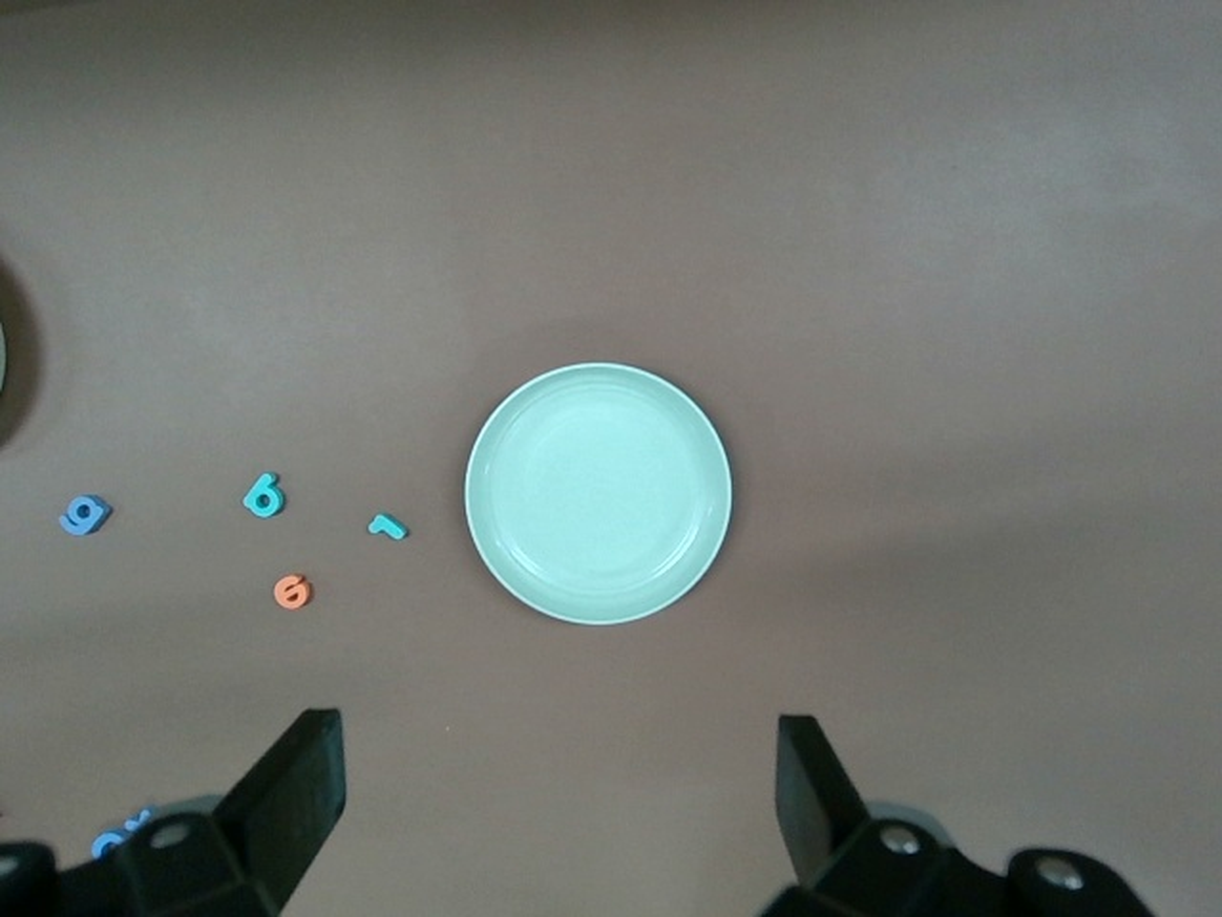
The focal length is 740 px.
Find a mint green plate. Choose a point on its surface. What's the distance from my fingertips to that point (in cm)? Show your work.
Where the fingertips would meet: pixel (567, 730), depth ~ 16.4 cm
Mint green plate: pixel (600, 469), depth ~ 57.3 cm
Ahead = object depth - fingertip depth = 57.3 - 16.4 = 40.9 cm
Right of the fingertips ~ -0.1 cm
Down from the fingertips ~ -5.4 cm
Distance = sqrt(ahead**2 + right**2 + down**2) = sqrt(40.9**2 + (-0.1)**2 + (-5.4)**2) = 41.3 cm
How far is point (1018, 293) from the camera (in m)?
0.562
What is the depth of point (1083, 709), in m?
0.604
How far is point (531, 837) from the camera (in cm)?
61.5
